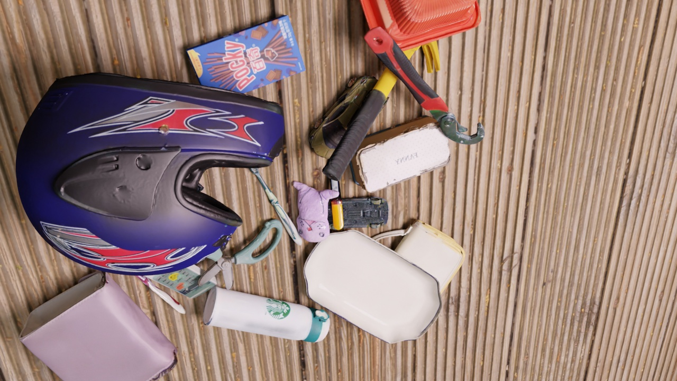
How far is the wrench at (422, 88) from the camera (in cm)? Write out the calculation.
Edges: (365, 34), (477, 143)
Real span parallel to the image plane: about 24.1 cm
Apparent span = sqrt((477 - 365)^2 + (143 - 34)^2) = 156 px
Focal length: about 490 px
Distance from the camera = focal length * real span / apparent span = 490 * 24.1 / 156 = 75.7 cm
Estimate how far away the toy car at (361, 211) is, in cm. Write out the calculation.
Edges: (328, 213), (388, 212)
Real span parallel to the image plane: about 10.7 cm
Apparent span = sqrt((388 - 328)^2 + (213 - 212)^2) = 60 px
Distance from the camera = focal length * real span / apparent span = 490 * 10.7 / 60 = 87.4 cm
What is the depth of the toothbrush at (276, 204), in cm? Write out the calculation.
Edges: (254, 168), (301, 245)
Real span parallel to the image plane: about 15.3 cm
Apparent span = sqrt((301 - 254)^2 + (245 - 168)^2) = 90 px
Distance from the camera = focal length * real span / apparent span = 490 * 15.3 / 90 = 83.3 cm
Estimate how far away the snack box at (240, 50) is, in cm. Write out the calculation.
Edges: (198, 77), (296, 43)
Real span parallel to the image plane: about 15.5 cm
Apparent span = sqrt((296 - 198)^2 + (77 - 43)^2) = 104 px
Distance from the camera = focal length * real span / apparent span = 490 * 15.5 / 104 = 73.0 cm
